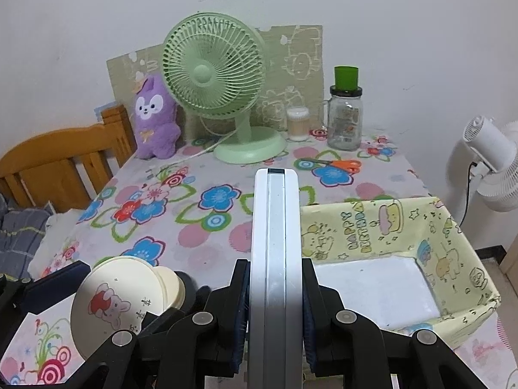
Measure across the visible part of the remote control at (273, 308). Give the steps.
Actual size ≈ 2.0 cm
Endpoints: (248, 308), (302, 308)
Size in the image = 302 - 248 = 54 px
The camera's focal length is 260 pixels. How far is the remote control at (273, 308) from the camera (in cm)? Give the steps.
Depth = focal length · actual size / size in the image = 260 · 2.0 / 54 = 9.6 cm
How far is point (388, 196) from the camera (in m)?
0.432
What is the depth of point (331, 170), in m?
0.514
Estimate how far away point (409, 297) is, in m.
0.265
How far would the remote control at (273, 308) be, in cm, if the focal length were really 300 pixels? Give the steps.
Depth = focal length · actual size / size in the image = 300 · 2.0 / 54 = 11.1 cm
